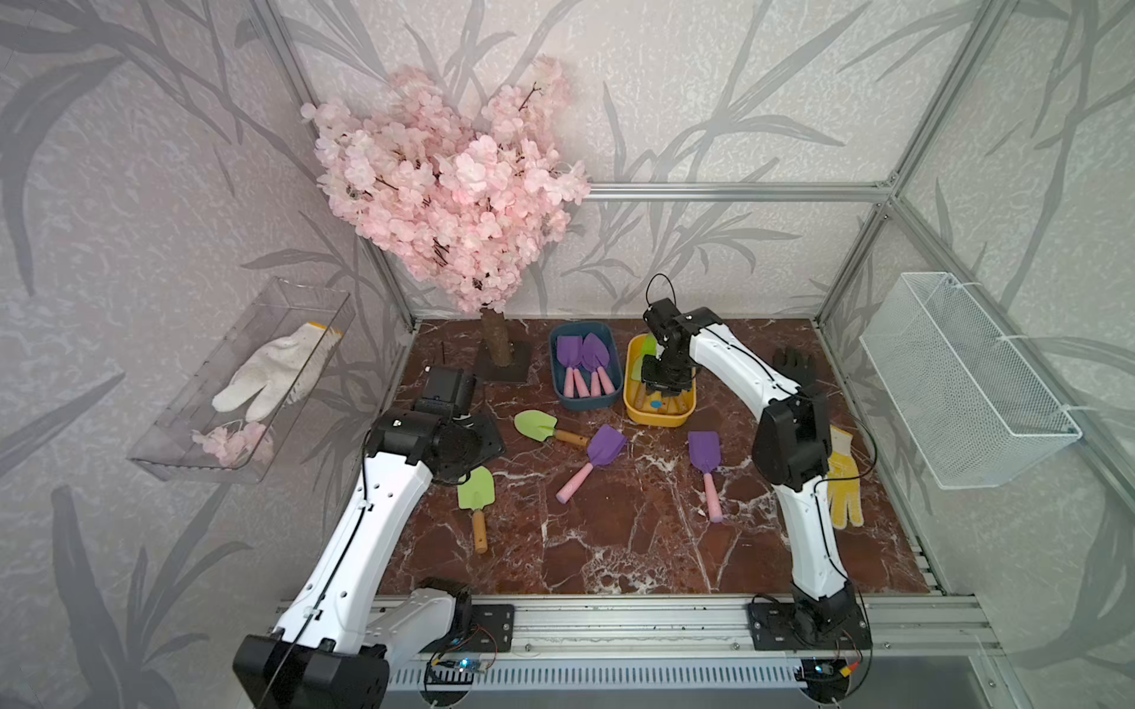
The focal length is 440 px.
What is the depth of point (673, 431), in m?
1.007
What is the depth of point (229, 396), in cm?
64.1
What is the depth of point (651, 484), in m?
0.922
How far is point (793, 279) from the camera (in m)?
1.183
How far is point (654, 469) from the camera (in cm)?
94.5
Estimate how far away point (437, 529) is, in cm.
86.5
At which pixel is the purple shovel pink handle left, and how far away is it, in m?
(568, 349), 1.132 m
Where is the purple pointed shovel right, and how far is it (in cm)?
(592, 349), 113.5 cm
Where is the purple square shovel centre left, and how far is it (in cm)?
(583, 390), 104.1 cm
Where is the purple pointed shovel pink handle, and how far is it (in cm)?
(595, 353), 113.5 cm
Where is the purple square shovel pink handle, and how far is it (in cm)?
(606, 446), 97.1 cm
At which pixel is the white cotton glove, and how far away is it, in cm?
(285, 366), 71.1 cm
